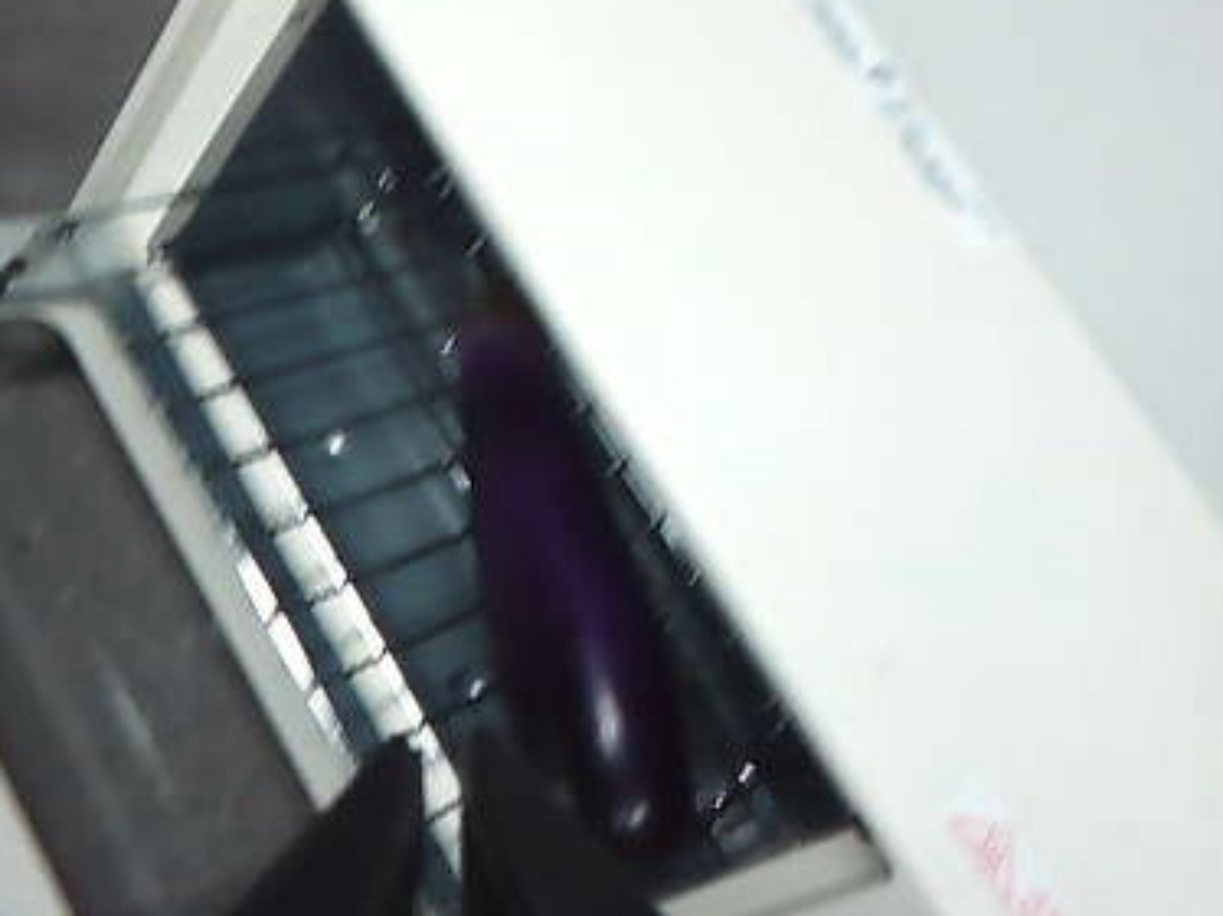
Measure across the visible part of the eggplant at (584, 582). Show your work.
Physical size: about 4.8 cm
Edge pixels: (488, 621), (636, 562)
Size in pixels = sqrt((636 - 488)^2 + (621 - 562)^2) = 159 px
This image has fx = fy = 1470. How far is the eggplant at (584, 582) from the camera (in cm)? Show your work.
Depth = focal length * physical size / size in pixels = 1470 * 4.8 / 159 = 44.4 cm
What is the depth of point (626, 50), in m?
0.42
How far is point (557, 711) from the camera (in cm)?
40.2
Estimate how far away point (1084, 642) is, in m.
0.39
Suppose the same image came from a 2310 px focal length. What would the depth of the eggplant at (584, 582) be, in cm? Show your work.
Depth = focal length * physical size / size in pixels = 2310 * 4.8 / 159 = 69.7 cm
